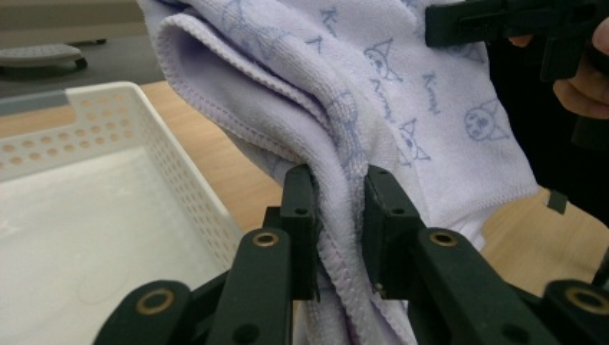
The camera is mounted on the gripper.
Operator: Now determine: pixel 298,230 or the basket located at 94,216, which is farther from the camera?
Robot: The basket located at 94,216
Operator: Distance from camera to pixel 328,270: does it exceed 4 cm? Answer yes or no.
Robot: Yes
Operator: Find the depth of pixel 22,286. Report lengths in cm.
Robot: 24.7 cm
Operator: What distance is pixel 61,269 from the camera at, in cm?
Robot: 26.1 cm
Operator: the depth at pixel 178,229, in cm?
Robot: 30.7 cm
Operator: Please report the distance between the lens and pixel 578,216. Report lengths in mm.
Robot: 406 mm
